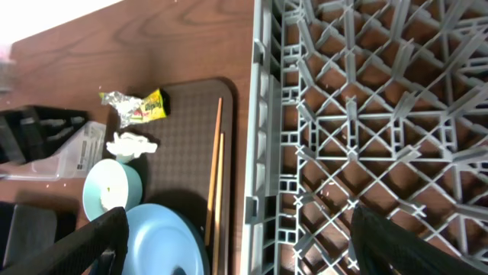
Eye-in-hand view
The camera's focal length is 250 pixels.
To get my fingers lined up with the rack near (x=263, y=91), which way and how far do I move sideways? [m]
right by 0.027 m
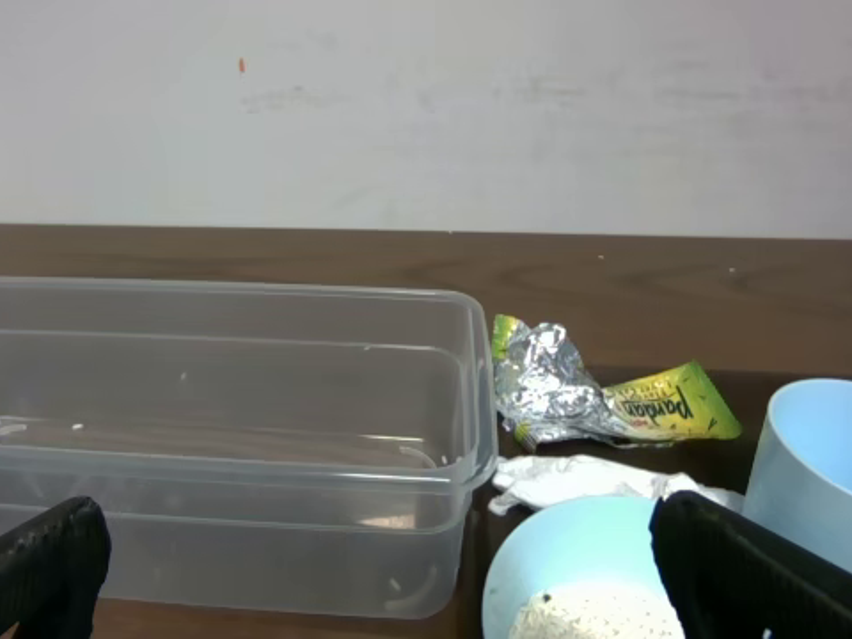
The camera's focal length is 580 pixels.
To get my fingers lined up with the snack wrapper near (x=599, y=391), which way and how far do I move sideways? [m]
right by 0.131 m
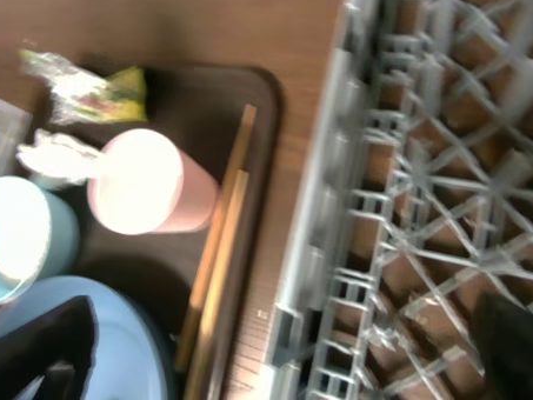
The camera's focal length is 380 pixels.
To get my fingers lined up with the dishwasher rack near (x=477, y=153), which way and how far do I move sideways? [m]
right by 0.142 m
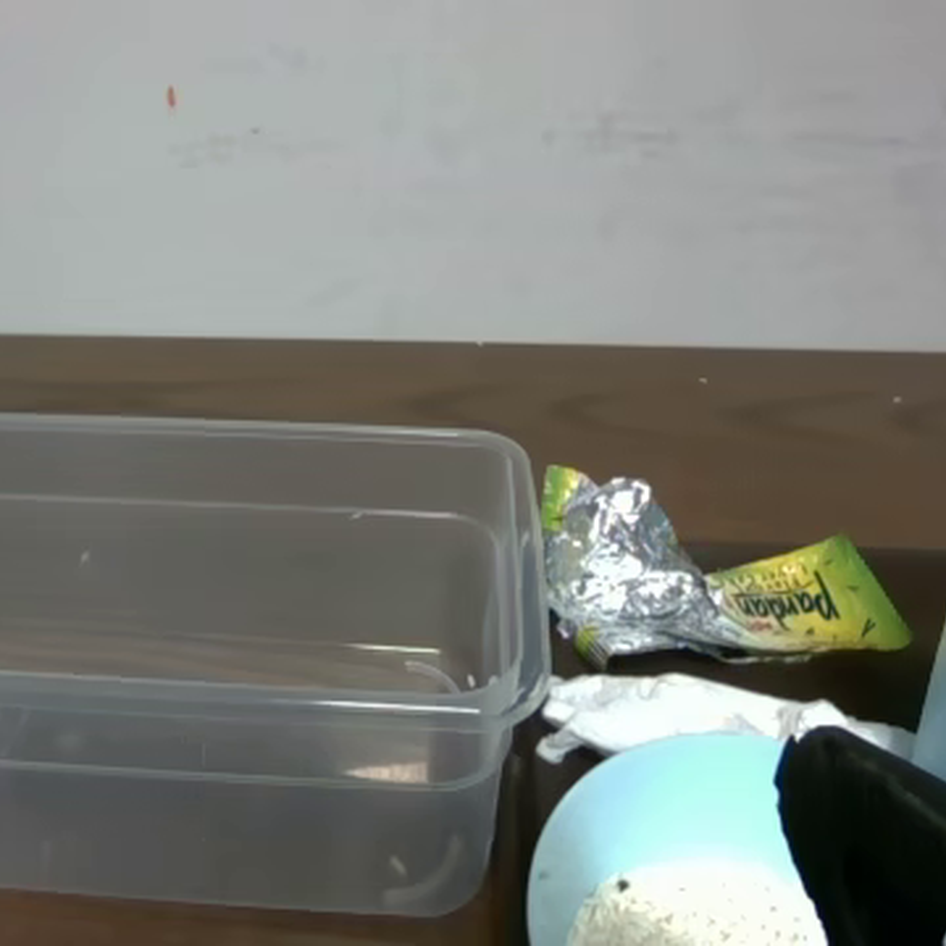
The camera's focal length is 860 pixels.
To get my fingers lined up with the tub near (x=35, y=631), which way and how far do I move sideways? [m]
left by 0.145 m
